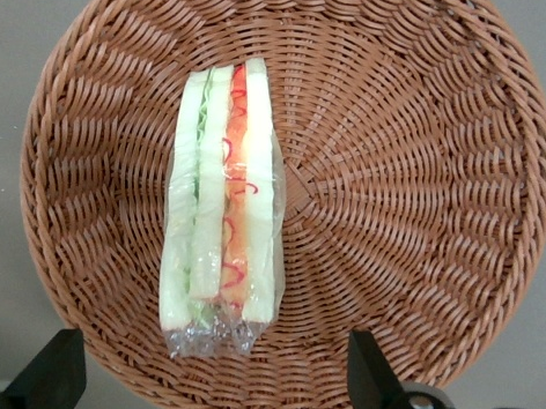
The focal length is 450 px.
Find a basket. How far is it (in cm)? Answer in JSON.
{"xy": [412, 143], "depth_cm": 27.6}
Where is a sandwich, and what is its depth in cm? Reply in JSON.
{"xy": [221, 218], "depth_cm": 19.8}
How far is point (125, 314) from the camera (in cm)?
28.1
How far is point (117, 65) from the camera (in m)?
0.25
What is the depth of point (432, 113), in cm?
27.8
